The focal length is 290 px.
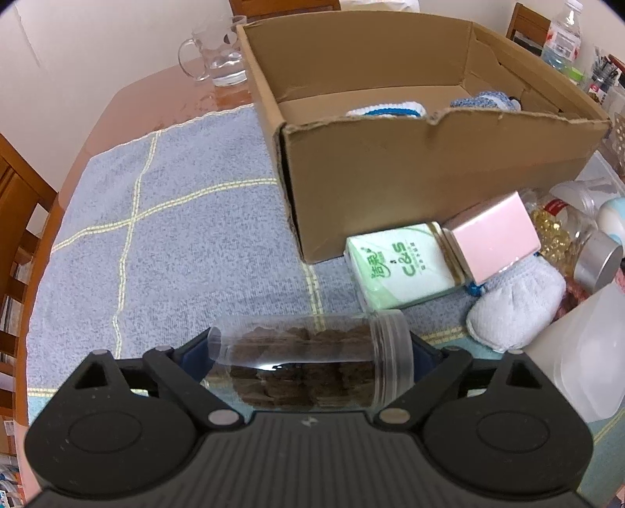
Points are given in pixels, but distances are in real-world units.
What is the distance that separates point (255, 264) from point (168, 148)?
0.623 ft

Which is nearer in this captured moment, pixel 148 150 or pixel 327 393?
pixel 327 393

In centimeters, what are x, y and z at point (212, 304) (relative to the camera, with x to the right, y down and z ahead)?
(-6.2, 2.7, 17.4)

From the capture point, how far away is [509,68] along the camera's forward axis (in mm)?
212

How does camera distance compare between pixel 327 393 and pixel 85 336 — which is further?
pixel 85 336

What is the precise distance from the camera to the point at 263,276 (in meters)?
0.181

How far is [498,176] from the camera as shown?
14.5 centimetres

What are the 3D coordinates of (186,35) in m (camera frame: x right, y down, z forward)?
(-0.435, -0.791, 0.711)

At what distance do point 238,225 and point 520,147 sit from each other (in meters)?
0.192

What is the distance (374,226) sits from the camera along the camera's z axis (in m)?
0.163

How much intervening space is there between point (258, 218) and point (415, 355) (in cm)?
14.1

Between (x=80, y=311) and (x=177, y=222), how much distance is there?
0.112m

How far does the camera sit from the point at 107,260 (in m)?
0.200

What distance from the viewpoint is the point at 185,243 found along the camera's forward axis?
0.200m

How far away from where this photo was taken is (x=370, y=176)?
125mm

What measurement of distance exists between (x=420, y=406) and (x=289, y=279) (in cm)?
12.6

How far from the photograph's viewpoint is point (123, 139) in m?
0.303

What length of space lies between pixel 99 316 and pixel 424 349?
217 mm

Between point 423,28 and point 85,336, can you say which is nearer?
point 85,336

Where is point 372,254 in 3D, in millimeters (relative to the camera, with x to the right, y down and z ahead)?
(33, -5, 158)

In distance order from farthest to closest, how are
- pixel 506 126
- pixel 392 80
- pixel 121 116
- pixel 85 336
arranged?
1. pixel 121 116
2. pixel 392 80
3. pixel 85 336
4. pixel 506 126

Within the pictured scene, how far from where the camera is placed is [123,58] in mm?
686

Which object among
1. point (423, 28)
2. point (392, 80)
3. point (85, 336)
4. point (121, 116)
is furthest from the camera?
point (121, 116)
